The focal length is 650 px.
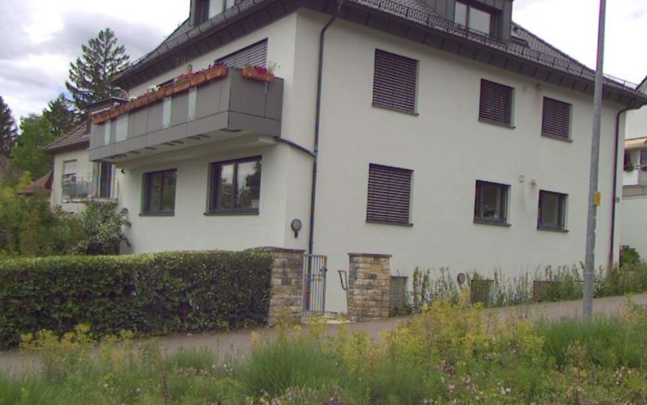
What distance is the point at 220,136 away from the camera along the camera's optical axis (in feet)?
53.3

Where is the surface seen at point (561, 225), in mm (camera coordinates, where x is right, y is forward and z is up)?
(7546, 21411, -711)

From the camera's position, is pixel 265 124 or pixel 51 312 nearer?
pixel 51 312

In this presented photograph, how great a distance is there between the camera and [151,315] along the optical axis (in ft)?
30.9

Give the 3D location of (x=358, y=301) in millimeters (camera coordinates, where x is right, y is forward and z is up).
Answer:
(606, 11490, -1673)

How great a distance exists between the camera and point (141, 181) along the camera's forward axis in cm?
2184

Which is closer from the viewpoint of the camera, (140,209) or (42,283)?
(42,283)

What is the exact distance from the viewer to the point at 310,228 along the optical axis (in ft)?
50.1

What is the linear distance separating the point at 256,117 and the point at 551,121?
10.7m

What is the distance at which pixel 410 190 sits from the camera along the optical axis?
681 inches

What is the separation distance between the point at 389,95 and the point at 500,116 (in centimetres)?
442

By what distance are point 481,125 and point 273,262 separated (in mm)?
10431

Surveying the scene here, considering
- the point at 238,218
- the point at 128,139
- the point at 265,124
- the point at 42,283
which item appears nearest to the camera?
the point at 42,283

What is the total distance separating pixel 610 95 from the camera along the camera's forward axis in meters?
23.1

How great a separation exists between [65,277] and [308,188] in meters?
7.37

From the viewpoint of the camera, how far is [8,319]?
828cm

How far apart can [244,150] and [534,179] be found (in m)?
9.42

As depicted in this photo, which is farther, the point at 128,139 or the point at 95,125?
the point at 95,125

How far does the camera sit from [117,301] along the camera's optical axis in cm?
913

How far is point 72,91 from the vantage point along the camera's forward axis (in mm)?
75723

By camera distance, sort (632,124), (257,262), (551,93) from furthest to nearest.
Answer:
(632,124), (551,93), (257,262)

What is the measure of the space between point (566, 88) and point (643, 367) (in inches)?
644

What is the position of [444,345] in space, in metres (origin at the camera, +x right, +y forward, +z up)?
(1.27, 6.96, -1.45)
